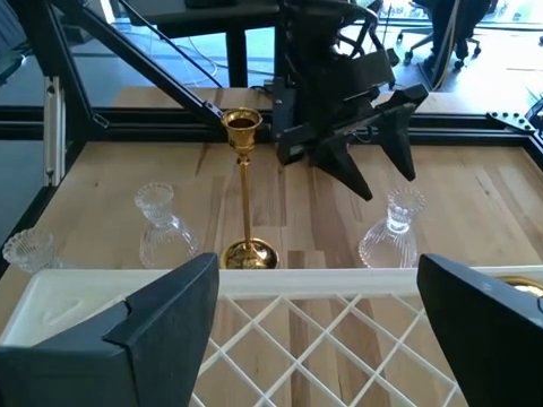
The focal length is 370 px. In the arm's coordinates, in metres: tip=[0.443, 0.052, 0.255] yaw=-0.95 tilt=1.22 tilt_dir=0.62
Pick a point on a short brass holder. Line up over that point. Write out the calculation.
Short brass holder: pixel (250, 254)
Going straight down, the gripper lands: below the picture
Gap right in the picture ≈ -0.056 m
Gap up in the picture ≈ 0.211 m
Picture right, in the arm's axes = (cos(yaw), sin(yaw)) = (cos(-0.95), sin(-0.95)) = (0.582, -0.813)
Picture up, in the arm's axes = (-sin(yaw), cos(yaw)) = (0.813, 0.582)
Move = gap right · picture right + gap up · picture up = -0.056 · (0.582, -0.813) + 0.211 · (0.813, 0.582) = (0.139, 0.168) m
Goal = tip + move = (0.443, 0.052) + (0.139, 0.168) = (0.582, 0.220) m
Length of the move = √(0.139² + 0.168²) = 0.218 m
Lined up before the move (within 0.02 m)? 0.218 ≥ 0.02, so no
